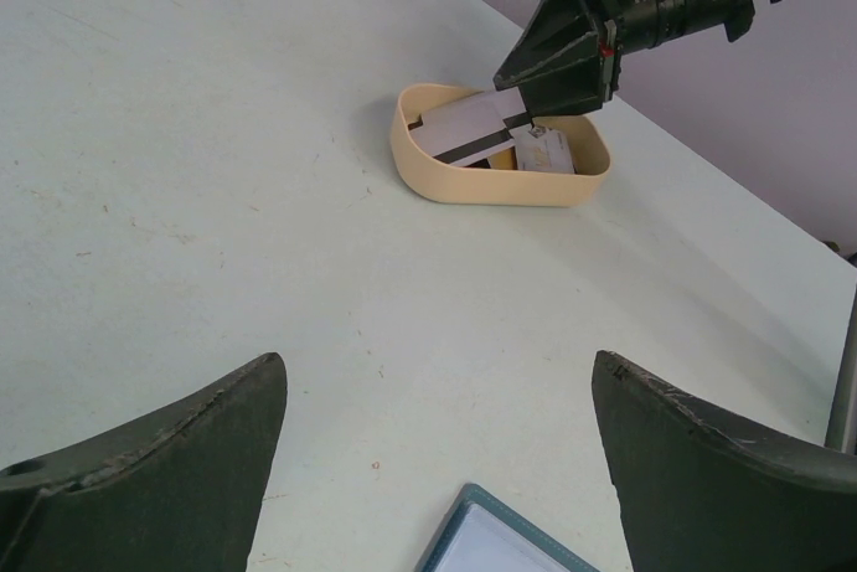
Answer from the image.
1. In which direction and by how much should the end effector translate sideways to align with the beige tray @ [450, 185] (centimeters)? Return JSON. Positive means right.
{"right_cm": 0.7}
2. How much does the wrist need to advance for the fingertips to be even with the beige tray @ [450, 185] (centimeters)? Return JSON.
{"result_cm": 24.9}
